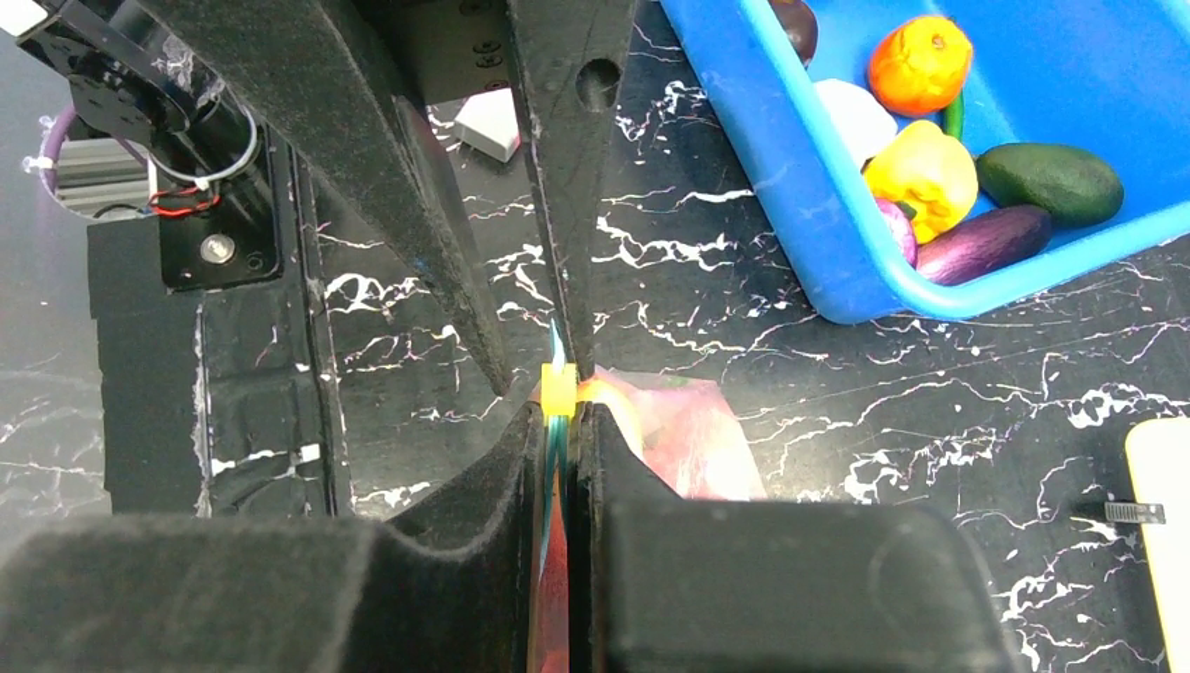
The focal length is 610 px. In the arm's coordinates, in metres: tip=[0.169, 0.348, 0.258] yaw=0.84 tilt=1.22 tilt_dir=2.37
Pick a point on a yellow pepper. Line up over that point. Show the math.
Yellow pepper: pixel (919, 174)
Going straight down, the gripper lands at: (562, 412)
Error right in the picture ≈ 0.250 m
Error up in the picture ≈ 0.203 m
Picture right, in the arm's axes = (cos(yaw), sin(yaw)) = (cos(0.84), sin(0.84)) = (0.667, 0.745)
Picture up, in the arm's axes = (-sin(yaw), cos(yaw)) = (-0.745, 0.667)
Move = error right × picture right + error up × picture up = 0.250 × (0.667, 0.745) + 0.203 × (-0.745, 0.667) = (0.016, 0.322) m
Goal = tip + move = (0.169, 0.348) + (0.016, 0.322) = (0.185, 0.670) m
Length of the move = √(0.016² + 0.322²) = 0.322 m
Lined up before moving (within 0.02 m)? 0.322 ≥ 0.02, so no
